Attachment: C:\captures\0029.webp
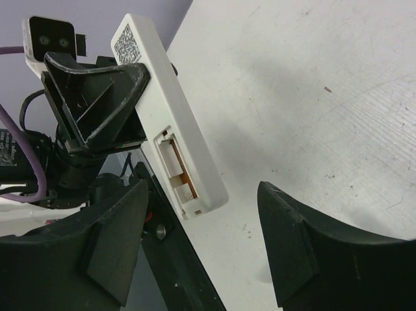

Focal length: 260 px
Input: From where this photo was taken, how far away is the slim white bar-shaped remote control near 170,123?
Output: 0.164 meters
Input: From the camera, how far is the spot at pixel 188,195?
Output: 0.173 meters
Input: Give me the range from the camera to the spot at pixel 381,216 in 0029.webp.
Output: 0.274 meters
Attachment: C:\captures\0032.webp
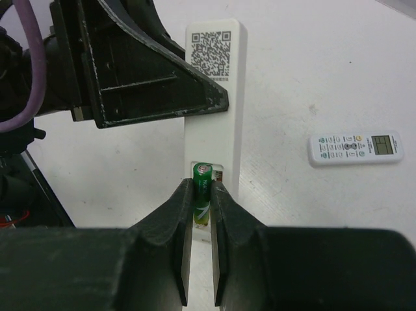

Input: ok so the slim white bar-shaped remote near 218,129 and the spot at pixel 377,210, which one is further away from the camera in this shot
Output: the spot at pixel 377,210
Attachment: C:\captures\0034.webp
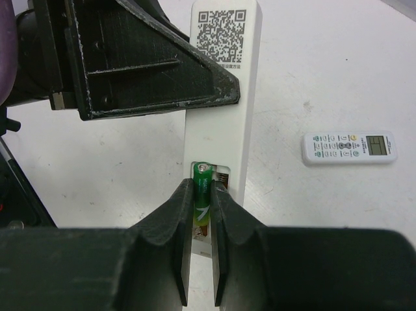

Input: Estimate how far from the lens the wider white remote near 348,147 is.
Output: 0.374 meters
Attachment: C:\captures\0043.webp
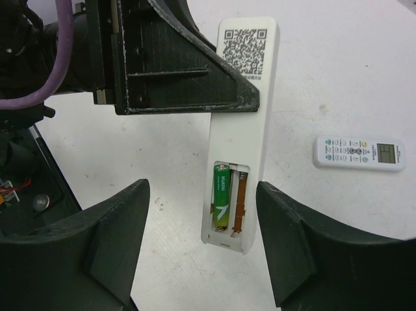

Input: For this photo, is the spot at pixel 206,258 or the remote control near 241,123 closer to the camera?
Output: the remote control near 241,123
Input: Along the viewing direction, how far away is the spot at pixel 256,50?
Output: 0.145 meters
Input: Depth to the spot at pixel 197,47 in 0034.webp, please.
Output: 0.134 meters
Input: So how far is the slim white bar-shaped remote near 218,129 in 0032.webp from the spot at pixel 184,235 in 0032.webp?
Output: 0.084 meters
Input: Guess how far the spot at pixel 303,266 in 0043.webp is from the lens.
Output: 0.080 meters
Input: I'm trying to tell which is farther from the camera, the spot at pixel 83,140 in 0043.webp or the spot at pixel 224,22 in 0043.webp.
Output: the spot at pixel 83,140 in 0043.webp
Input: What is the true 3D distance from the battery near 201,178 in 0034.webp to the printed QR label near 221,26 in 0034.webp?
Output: 0.079 meters
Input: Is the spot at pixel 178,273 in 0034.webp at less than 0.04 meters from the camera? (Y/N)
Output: N
